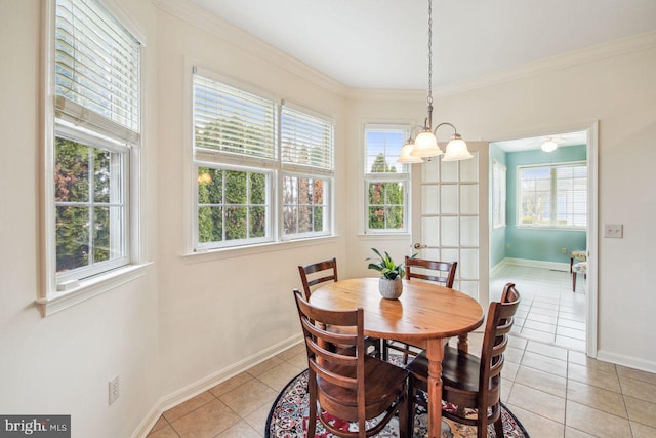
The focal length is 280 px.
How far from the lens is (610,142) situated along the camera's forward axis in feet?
8.39

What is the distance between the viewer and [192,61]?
6.82 ft

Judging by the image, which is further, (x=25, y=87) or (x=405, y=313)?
(x=405, y=313)

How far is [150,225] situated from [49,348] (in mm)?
870

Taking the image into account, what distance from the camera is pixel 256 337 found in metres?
2.56

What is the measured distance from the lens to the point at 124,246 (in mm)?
1685

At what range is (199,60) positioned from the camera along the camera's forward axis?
6.96ft

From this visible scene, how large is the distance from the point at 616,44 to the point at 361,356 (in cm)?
341

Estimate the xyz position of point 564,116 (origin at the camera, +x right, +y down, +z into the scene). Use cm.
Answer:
(229, -99, 276)

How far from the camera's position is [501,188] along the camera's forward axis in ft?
21.4

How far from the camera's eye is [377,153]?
143 inches

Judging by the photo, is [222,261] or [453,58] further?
[453,58]

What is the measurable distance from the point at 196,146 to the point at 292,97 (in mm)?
1183

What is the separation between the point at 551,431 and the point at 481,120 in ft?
9.42

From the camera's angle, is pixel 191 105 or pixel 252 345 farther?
pixel 252 345

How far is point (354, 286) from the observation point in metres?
2.16

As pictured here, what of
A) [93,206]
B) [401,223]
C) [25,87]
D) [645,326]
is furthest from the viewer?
[401,223]

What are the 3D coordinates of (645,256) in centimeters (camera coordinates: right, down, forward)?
(271, 32, 243)

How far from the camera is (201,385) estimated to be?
7.05 ft

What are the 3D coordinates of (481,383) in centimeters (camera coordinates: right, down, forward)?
(73, 78, 135)

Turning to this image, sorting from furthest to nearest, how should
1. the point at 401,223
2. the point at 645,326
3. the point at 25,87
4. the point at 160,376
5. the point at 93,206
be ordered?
the point at 401,223, the point at 645,326, the point at 160,376, the point at 93,206, the point at 25,87

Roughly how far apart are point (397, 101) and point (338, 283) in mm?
2501

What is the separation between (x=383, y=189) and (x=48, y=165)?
3.12 m
